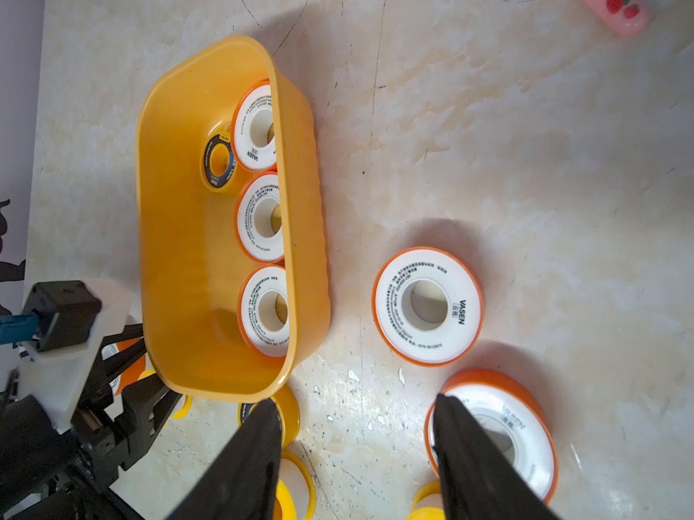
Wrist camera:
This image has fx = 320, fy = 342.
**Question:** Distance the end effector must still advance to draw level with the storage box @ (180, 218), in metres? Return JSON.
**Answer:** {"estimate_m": 0.221}

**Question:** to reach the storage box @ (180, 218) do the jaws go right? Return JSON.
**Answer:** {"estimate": false}

